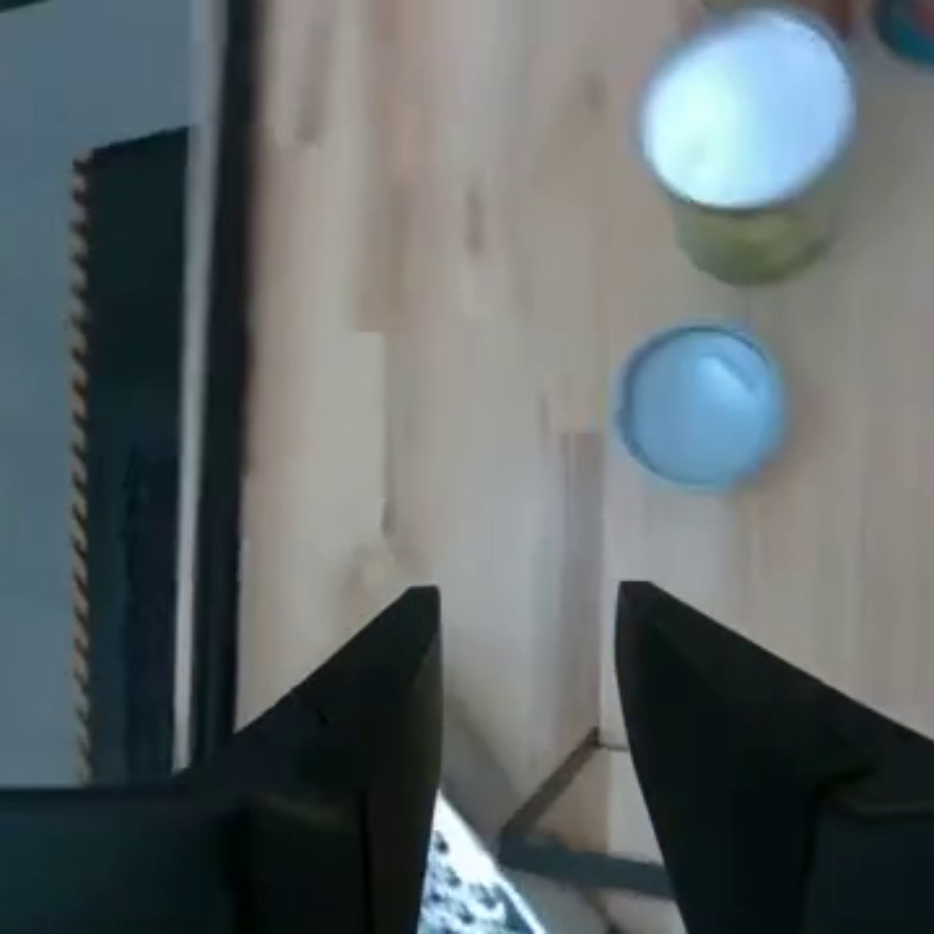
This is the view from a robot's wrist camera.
**Based on the image, should the gripper go right or left to steer clear of the blue-lidded can at x=704, y=393?**
left

**Looking across the image horizontally, which side of the green-and-tan can at x=748, y=99 are the gripper fingers on?**
left

**In screen terms, is the blue-lidded can at x=704, y=393 up or down from the green-and-tan can at x=748, y=99?**
down

